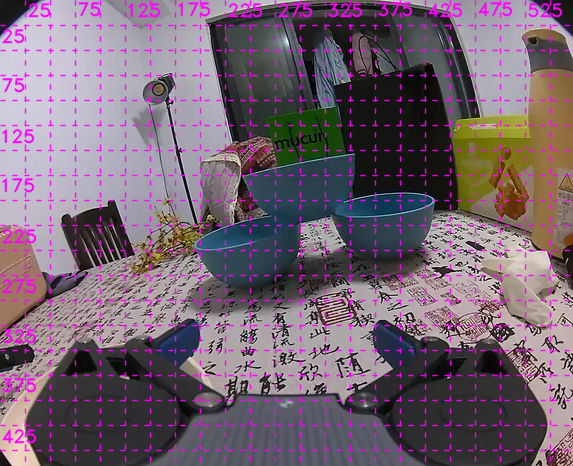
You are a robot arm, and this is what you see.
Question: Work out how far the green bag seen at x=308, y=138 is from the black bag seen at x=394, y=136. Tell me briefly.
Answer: roughly 20.0 centimeters

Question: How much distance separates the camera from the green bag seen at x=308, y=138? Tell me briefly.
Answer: 58.0 centimeters from the camera.

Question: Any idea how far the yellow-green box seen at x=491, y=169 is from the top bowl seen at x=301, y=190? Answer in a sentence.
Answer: That's roughly 36.8 centimeters.

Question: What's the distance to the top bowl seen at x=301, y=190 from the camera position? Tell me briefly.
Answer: Somewhere near 28.5 centimeters.

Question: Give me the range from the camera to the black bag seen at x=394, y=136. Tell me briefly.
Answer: Roughly 50.9 centimeters.

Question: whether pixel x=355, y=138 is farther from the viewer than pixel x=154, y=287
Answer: yes

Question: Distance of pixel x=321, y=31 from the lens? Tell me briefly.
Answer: Approximately 199.1 centimeters.

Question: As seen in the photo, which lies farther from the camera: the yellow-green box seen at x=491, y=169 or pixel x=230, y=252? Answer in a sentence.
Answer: The yellow-green box seen at x=491, y=169 is the more distant one.

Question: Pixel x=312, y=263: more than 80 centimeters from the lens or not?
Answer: no

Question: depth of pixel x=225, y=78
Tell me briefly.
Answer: Depth: 172.2 centimeters.

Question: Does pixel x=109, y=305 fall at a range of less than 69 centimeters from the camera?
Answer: yes

